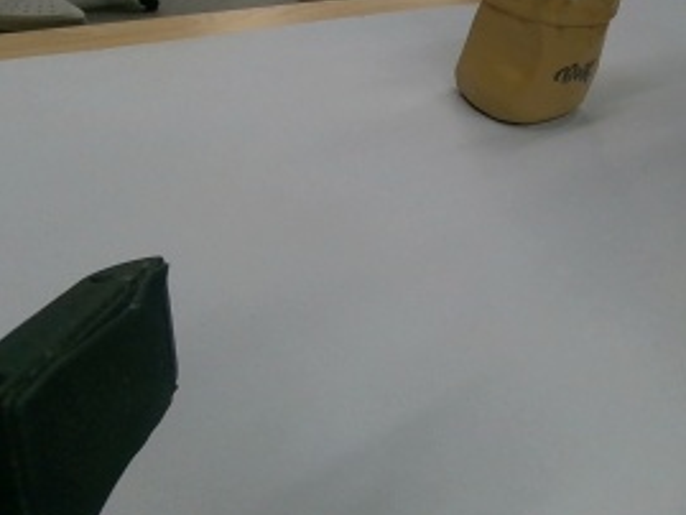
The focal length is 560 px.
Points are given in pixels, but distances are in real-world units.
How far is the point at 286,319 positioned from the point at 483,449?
0.080 metres

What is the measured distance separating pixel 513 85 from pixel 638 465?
0.212 m

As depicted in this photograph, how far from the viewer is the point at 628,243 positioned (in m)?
0.246

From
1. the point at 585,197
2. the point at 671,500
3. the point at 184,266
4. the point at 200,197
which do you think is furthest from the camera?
the point at 585,197

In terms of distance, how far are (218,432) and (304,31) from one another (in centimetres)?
32.0

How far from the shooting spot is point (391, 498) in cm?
15.6

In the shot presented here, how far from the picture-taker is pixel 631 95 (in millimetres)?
366

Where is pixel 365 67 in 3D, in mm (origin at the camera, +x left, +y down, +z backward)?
(-16, -126, -365)

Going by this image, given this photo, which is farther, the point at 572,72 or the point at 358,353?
the point at 572,72

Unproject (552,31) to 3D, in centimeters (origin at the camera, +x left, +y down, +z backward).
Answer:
(-11.1, -12.0, -28.3)

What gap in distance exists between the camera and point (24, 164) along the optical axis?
25.9 cm

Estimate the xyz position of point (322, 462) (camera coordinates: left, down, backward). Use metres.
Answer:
(0.006, 0.060, -0.163)

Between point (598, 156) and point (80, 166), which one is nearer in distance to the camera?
point (80, 166)

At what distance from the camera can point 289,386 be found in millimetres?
181

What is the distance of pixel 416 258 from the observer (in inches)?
9.08

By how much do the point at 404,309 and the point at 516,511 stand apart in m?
0.079

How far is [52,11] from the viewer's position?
164.9 centimetres

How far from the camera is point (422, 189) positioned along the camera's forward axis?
26.7 cm

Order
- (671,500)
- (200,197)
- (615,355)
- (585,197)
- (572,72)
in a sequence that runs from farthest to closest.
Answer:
1. (572,72)
2. (585,197)
3. (200,197)
4. (615,355)
5. (671,500)

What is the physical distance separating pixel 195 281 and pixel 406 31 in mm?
295

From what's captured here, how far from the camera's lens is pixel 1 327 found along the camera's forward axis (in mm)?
192

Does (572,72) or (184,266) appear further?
(572,72)

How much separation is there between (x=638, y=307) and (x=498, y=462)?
98 mm
